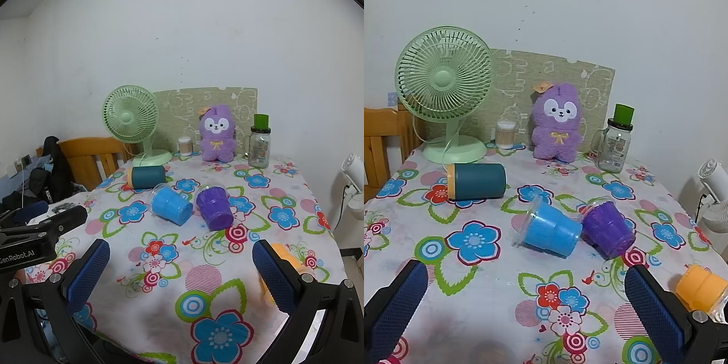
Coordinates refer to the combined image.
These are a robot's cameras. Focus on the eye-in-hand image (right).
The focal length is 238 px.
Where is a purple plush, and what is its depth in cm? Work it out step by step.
Location: (559, 122)
Edge pixels: (533, 123), (581, 123)
Size in pixels = 581 - 533 = 48 px
True size ~ 13.2 cm
Distance from the camera = focal length * true size / size in pixels = 238 * 13.2 / 48 = 65.5 cm
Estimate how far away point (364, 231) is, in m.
0.326
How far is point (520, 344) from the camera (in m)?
0.223
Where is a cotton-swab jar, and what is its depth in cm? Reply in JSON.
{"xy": [505, 134], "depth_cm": 66.6}
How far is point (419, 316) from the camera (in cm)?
23.1
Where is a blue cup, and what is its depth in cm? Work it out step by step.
Location: (549, 229)
Edge pixels: (524, 219), (576, 242)
Size in pixels = sqrt((576 - 524)**2 + (242 - 219)**2) = 57 px
True size ~ 7.8 cm
Distance from the camera = focal length * true size / size in pixels = 238 * 7.8 / 57 = 32.6 cm
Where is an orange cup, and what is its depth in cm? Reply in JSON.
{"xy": [702, 287], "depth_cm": 23.9}
